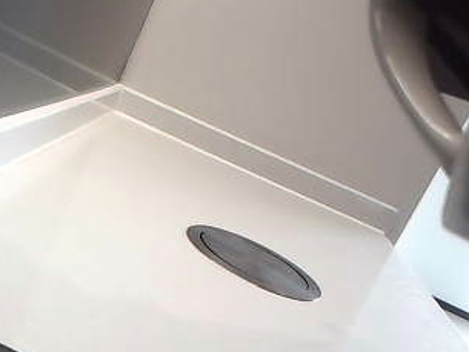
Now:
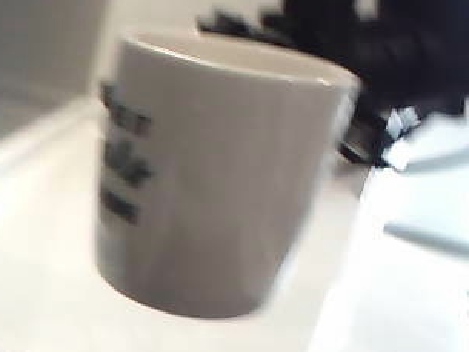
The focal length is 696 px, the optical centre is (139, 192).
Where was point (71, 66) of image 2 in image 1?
[113, 47]
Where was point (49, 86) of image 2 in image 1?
[89, 62]
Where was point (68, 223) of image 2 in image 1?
[92, 211]
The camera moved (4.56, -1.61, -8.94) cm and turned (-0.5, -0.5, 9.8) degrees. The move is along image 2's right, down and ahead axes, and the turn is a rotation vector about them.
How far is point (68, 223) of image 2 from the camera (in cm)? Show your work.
In image 1: (92, 211)
Lens distortion: small
Without the rotation = (92, 211) rotated by (0.5, 0.5, -9.8) degrees = (101, 212)
Parallax in x = 101 - 68 = 33 px
Pixels from centre = 101 - 139 = -38 px
Depth = (focal length * move right - pixels from centre * move ahead) / parallax = (696 * 4.56 - (-38) * (-8.94)) / 33 = (3173.76 - 339.72) / 33 = 2834.04 / 33 = 85.9 cm
